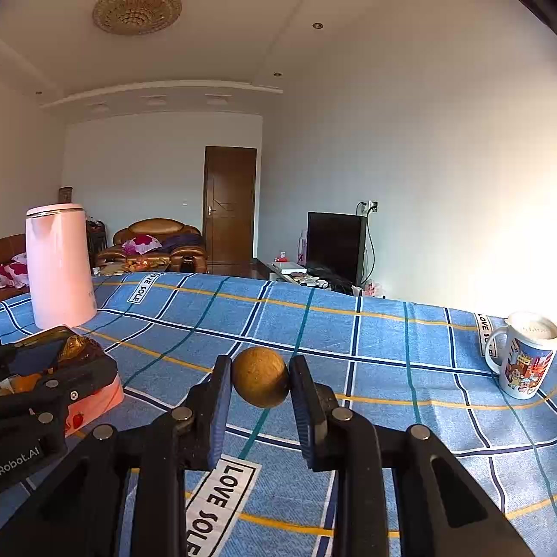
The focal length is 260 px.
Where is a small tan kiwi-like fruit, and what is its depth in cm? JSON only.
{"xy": [261, 377], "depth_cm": 10.7}
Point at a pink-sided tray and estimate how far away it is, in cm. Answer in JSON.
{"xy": [108, 396], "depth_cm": 21.6}
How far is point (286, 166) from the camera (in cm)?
301.8
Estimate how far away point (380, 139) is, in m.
1.362
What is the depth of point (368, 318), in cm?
36.5
